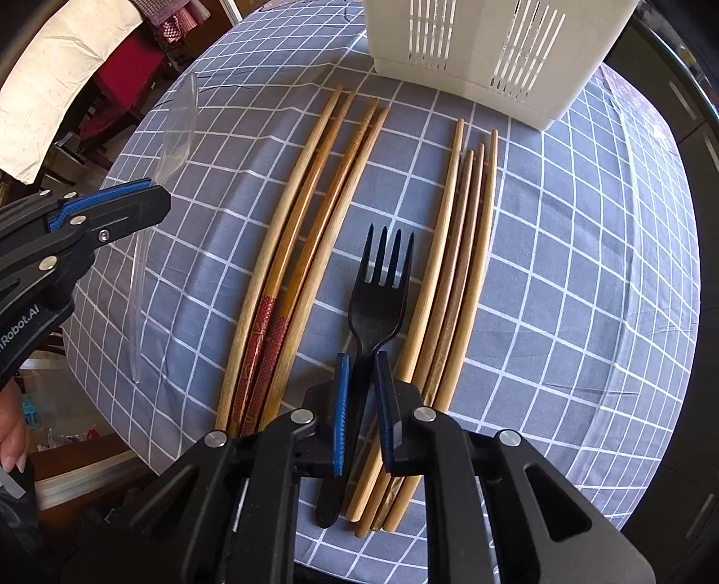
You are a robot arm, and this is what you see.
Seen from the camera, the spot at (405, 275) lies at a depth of 132 mm.
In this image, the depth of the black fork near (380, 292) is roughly 132 mm.
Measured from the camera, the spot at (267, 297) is 134 mm away.
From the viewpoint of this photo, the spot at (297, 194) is 143 mm away.
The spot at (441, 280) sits 127 mm from the camera.
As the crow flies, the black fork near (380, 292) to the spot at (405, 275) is 15 mm.
